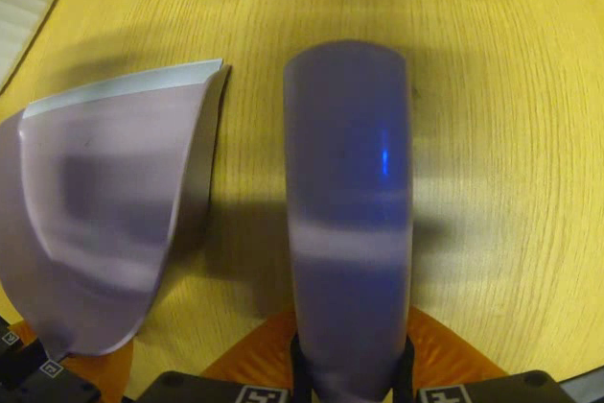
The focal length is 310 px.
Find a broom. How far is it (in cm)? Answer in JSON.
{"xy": [346, 210], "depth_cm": 8.0}
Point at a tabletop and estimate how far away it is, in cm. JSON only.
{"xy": [555, 124], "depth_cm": 12.8}
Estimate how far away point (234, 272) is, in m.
0.141
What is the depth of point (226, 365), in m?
0.082
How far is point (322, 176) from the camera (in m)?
0.080
